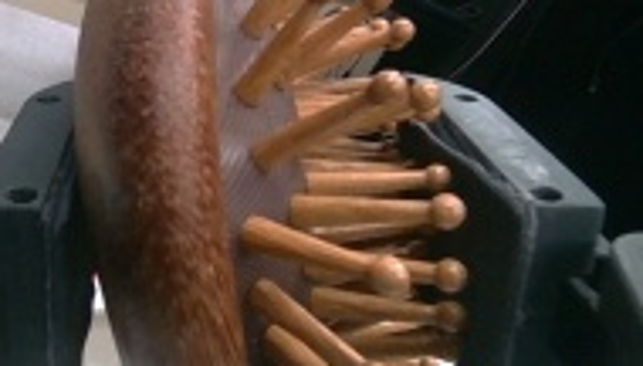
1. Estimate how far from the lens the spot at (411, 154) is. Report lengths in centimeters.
Approx. 9.9 cm.
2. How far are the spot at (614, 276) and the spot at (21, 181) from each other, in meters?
Approx. 0.060 m.
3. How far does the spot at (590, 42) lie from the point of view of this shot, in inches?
Approx. 57.7 in.
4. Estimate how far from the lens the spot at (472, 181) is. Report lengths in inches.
Approx. 3.6 in.
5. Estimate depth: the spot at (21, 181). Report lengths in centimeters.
Approx. 7.7 cm.
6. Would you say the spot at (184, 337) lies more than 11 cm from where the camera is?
No.
